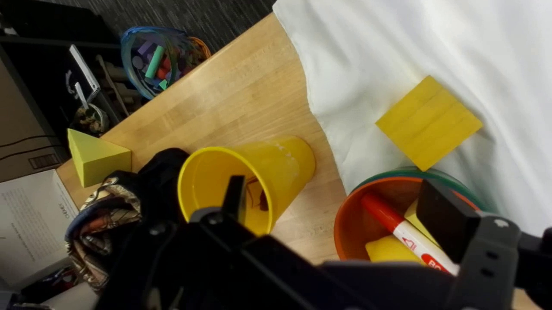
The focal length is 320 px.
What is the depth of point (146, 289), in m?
0.080
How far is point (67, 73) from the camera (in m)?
1.288
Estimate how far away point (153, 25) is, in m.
1.616
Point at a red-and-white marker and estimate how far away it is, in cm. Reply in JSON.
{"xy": [416, 237], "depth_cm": 24.3}
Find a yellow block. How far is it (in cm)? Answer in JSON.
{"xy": [429, 122], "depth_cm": 22.5}
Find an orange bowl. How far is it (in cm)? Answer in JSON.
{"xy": [343, 219], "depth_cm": 27.0}
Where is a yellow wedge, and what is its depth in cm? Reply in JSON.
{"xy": [101, 163], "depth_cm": 42.0}
